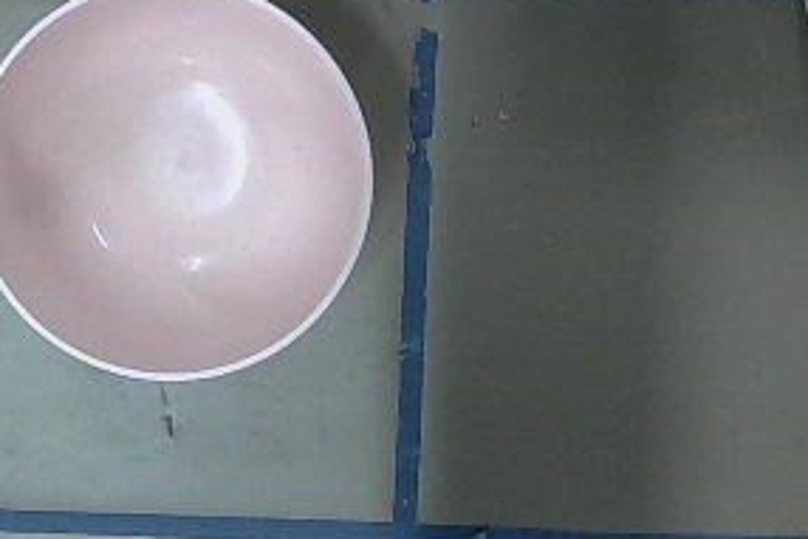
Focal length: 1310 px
Input: In this picture, how far from the camera is the pink bowl (inches)? Roughly is fine. Return JSON.
Output: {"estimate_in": 21}
Input: How wide must the gripper open to fit around the pink bowl (inches)? Roughly is fine. Return JSON.
Output: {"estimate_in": 6}
